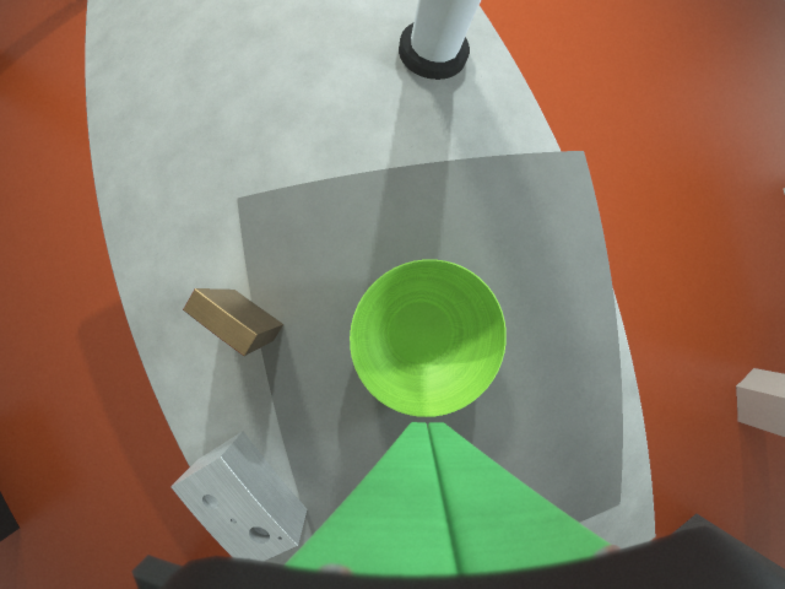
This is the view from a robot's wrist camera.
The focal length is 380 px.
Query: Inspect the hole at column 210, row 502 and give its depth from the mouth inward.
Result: 0.008 m
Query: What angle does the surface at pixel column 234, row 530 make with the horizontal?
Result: 0 deg
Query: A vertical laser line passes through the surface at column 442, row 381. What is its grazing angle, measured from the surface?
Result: 45 deg
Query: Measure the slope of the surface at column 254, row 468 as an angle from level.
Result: 90 deg
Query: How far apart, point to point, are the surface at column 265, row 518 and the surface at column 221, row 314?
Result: 0.217 m
